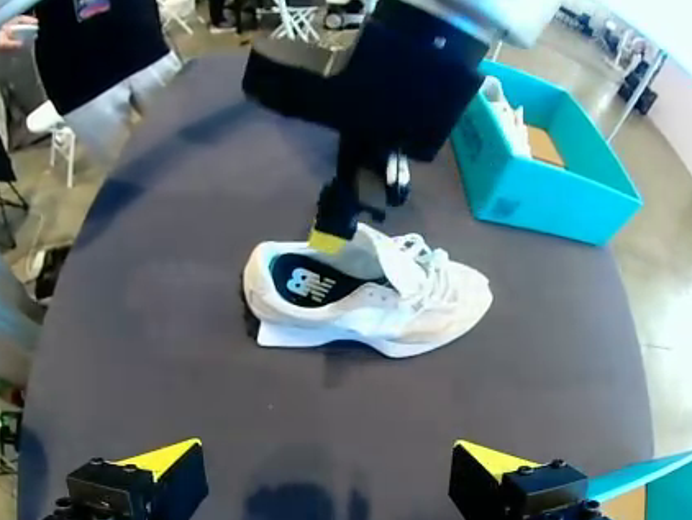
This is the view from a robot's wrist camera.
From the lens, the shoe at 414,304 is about 345 millimetres away.
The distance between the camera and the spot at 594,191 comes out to 433 millimetres.
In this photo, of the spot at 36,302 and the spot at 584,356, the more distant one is the spot at 36,302.
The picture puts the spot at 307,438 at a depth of 328 millimetres.
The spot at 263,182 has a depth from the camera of 522 millimetres.
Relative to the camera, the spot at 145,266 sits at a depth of 423 millimetres.
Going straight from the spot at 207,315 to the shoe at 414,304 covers 244 millimetres.
